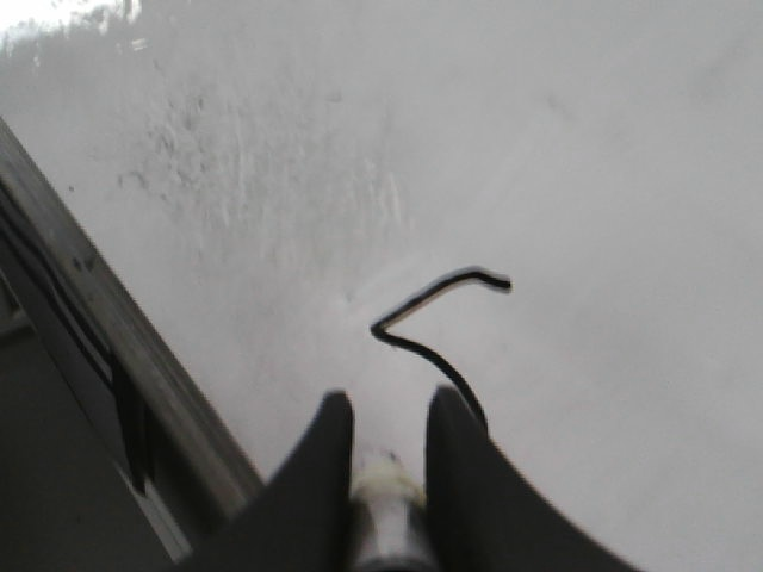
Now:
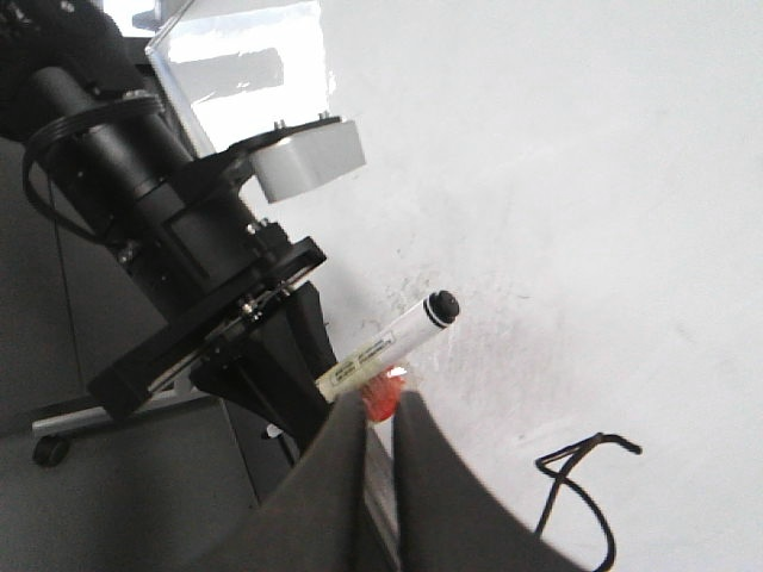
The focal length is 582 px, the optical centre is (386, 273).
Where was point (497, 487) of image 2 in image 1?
[324, 373]
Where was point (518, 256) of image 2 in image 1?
[320, 39]
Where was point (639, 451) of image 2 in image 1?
[508, 287]
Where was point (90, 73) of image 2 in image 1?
moved
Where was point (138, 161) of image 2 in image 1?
moved
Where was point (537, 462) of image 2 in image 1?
[373, 330]
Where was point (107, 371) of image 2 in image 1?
moved
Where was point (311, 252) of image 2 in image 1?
moved
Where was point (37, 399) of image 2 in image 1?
out of view
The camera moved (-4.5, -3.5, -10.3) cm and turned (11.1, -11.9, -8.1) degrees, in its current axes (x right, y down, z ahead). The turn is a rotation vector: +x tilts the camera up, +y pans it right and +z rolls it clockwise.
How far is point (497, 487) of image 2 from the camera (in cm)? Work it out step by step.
Match in image 1: (324, 373)
Lens distortion: small
Without the rotation = (324, 373) rotated by (-11.1, 11.9, 8.1) degrees = (423, 492)
Disparity in x = 423 - 497 = -74 px
Pixels from centre = 423 - 386 = 37 px
Depth = (focal length × move right - pixels from centre × move ahead) / disparity = (582 × (-4.5) - 37 × (-10.3)) / (-74) = (-2619 - (-381.1)) / (-74) = -2237.9 / (-74) = 30.2 cm
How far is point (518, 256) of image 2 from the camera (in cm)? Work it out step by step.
Match in image 1: (320, 39)
Lens distortion: small
Without the rotation = (320, 39) rotated by (-11.1, 11.9, 8.1) degrees = (466, 163)
Disparity in y = 163 - 256 = -93 px
Pixels from centre = 163 - 273 = -110 px
Depth = (focal length × move down - pixels from centre × move ahead) / disparity = (582 × (-3.5) - (-110) × (-10.3)) / (-93) = (-2037 - 1133) / (-93) = -3170 / (-93) = 34.1 cm
